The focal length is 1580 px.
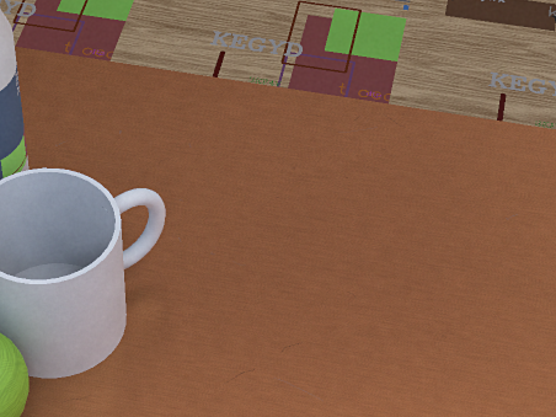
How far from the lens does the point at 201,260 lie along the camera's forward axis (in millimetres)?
967

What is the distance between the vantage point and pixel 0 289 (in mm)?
852

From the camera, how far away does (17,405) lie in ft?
2.784

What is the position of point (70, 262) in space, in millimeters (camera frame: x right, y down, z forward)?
(-126, 33, 955)

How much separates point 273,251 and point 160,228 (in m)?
0.080

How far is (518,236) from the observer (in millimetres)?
989

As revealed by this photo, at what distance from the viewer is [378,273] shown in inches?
38.00

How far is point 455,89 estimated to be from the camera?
2152 mm

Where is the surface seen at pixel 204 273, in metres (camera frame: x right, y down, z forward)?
(-0.045, 0.040, 0.960)

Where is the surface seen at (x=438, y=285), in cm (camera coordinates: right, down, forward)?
(9.7, 4.7, 96.0)

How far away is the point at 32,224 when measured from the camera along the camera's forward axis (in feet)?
3.038

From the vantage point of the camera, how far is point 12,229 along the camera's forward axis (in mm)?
920

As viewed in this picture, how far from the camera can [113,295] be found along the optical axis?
2.909ft
